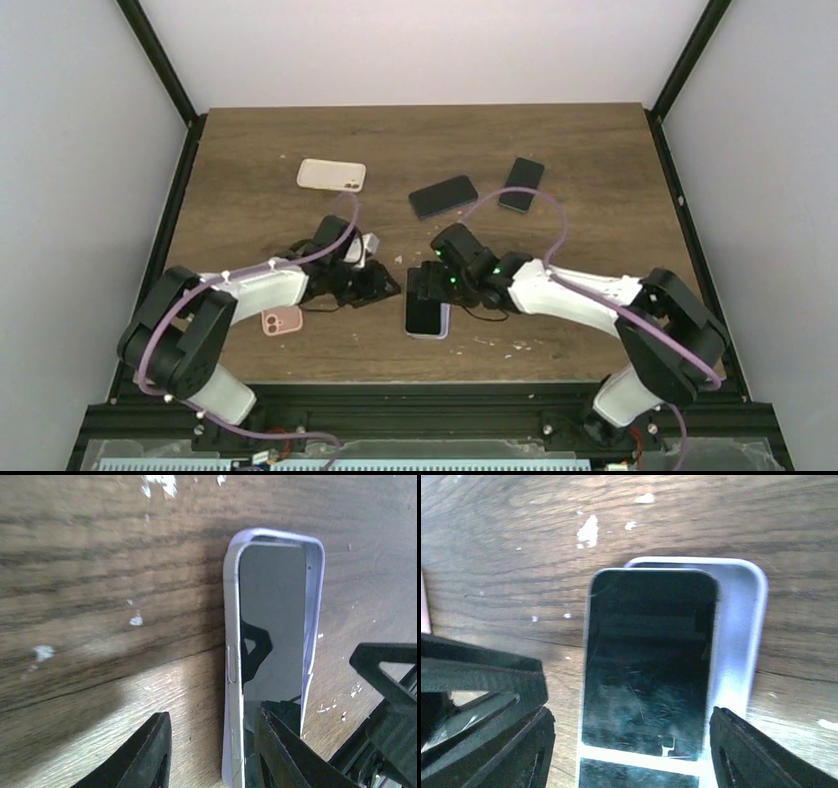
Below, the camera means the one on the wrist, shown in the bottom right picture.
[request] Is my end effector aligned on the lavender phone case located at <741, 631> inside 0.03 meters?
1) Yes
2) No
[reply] 2
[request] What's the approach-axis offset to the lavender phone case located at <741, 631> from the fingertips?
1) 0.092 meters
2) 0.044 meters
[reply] 2
